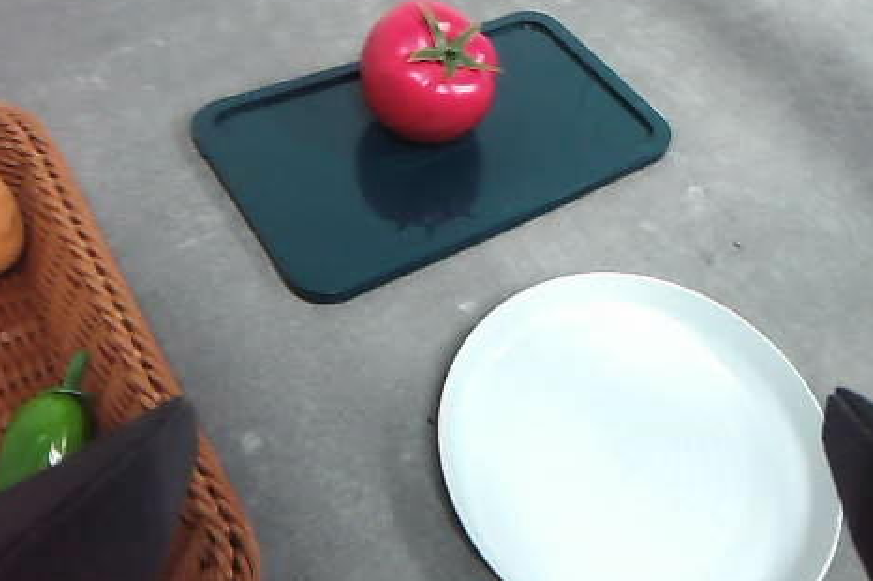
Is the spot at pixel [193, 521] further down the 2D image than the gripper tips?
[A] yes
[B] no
[A]
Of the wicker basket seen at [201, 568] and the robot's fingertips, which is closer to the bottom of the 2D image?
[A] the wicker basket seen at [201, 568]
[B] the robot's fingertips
[A]
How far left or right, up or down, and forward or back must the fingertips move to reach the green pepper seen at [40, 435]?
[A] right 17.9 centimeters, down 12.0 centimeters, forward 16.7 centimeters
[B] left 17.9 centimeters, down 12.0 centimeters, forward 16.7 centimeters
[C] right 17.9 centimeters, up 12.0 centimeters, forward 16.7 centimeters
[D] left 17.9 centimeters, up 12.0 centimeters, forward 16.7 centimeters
[B]
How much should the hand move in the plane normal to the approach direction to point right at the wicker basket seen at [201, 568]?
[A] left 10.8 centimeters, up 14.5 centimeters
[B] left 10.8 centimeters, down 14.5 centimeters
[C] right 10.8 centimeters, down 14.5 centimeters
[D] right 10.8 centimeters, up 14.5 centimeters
[B]
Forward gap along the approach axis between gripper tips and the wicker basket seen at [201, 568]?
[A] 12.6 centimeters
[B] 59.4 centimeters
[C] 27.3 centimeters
[A]
